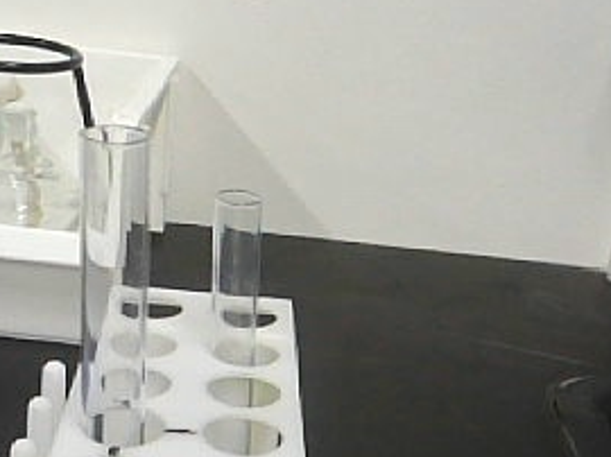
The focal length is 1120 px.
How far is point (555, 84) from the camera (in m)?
0.728
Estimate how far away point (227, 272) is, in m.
0.350
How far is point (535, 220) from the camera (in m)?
0.766
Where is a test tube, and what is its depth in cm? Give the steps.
Position in the image: (238, 207)
Endpoints: (237, 191), (237, 363)
Span in the image = 363 − 191 = 172 px
Actual span ≈ 5.6 cm
Distance = focal length × actual span / span in the image = 1120 × 5.6 / 172 = 36.5 cm
